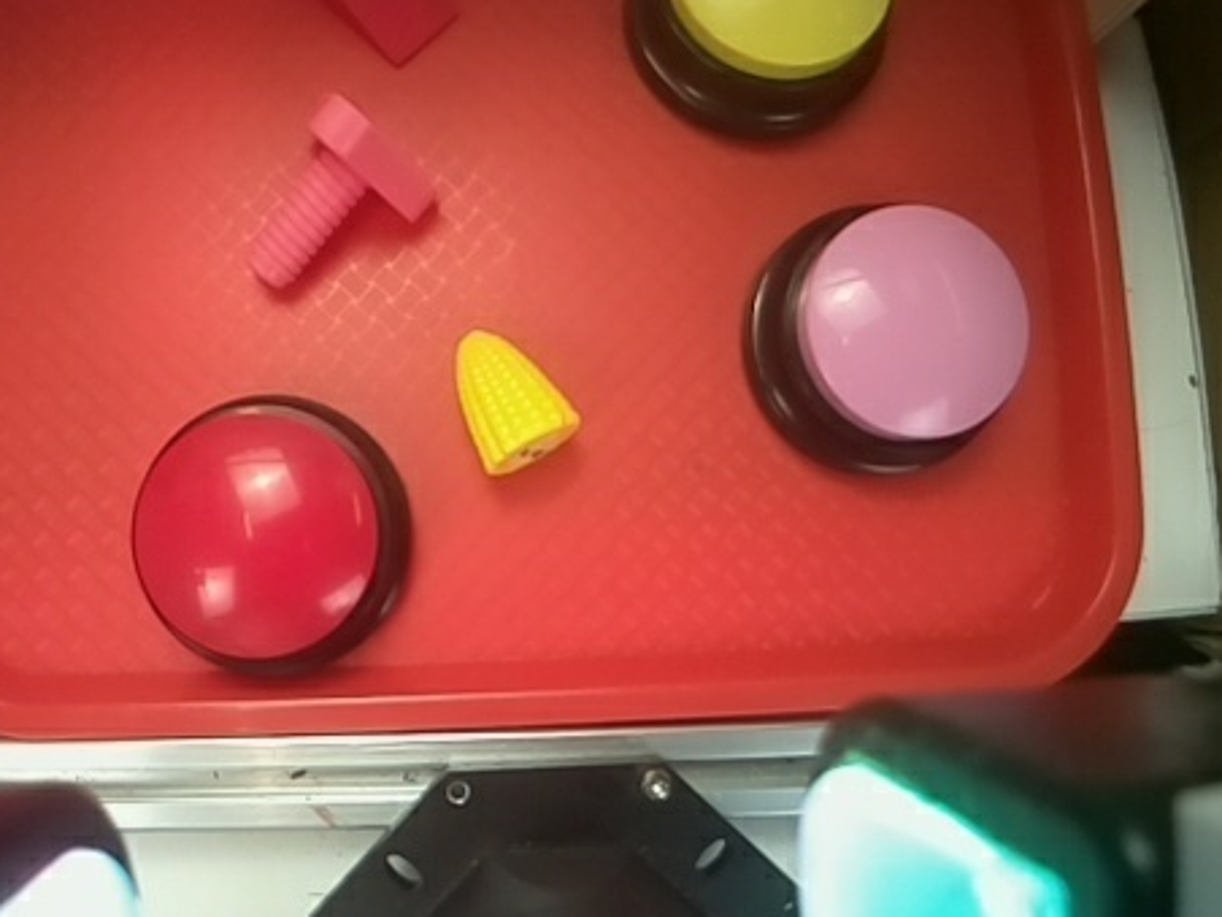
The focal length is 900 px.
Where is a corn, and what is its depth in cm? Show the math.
Location: (517, 415)
Edge pixels: (468, 424), (539, 370)
Apparent size = √((539 − 468)² + (424 − 370)²) = 89 px
Real size ≈ 2.6 cm
Distance from the camera = focal length × real size ÷ apparent size = 900 × 2.6 ÷ 89 = 26.3 cm
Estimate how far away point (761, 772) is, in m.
0.274
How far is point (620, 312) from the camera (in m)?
0.290
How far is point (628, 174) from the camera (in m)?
0.292
